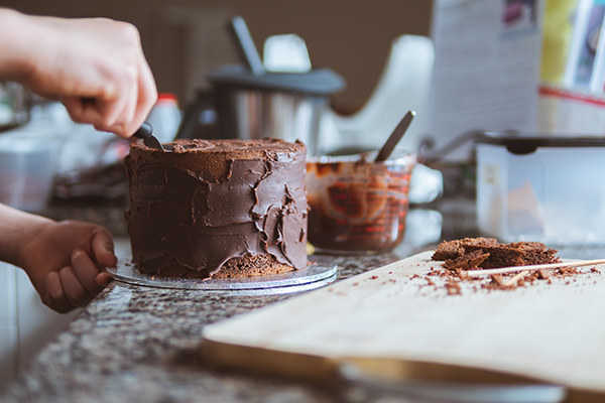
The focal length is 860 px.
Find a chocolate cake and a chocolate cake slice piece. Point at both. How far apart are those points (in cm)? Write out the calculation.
Chocolate cake: pixel (217, 208), depth ~ 86.6 cm
Chocolate cake slice piece: pixel (492, 254), depth ~ 90.8 cm
Offset across the image ~ 28.9 cm
Depth offset = 90.8 - 86.6 = 4.2 cm
Total distance = sqrt(offset across the image**2 + depth offset**2) = sqrt(28.9**2 + 4.2**2) = 29.2 cm
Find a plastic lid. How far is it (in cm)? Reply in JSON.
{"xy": [279, 80], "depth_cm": 156.6}
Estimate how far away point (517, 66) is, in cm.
154.8
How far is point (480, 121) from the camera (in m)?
1.668
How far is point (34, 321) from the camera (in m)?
1.331
